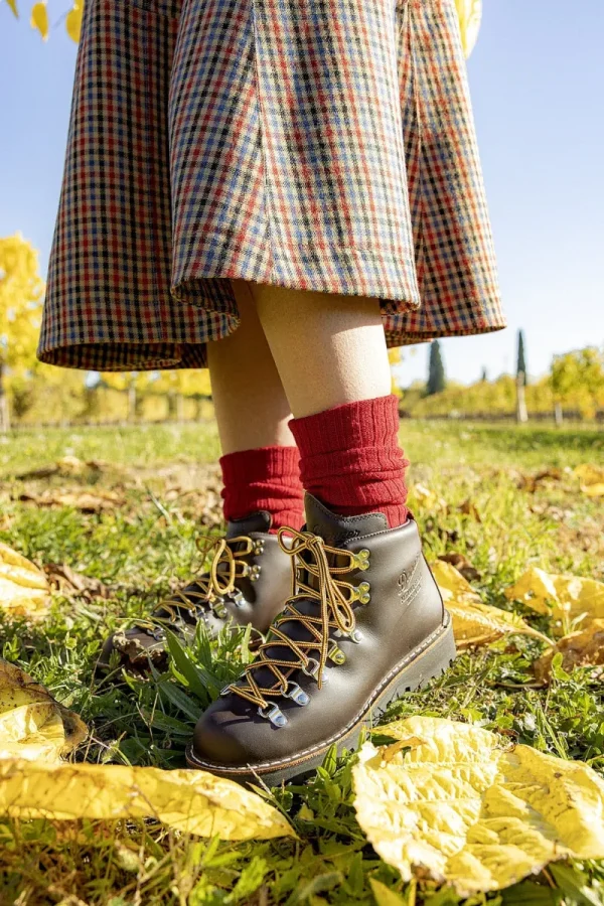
In reality, the leather upper at <362, 661> is 9.3 centimetres wide.
The breadth of the red wool sock at <354, 458> is about 9.0 centimetres.
The camera is separated from the leather upper at <362, 661> by 78.0 centimetres.
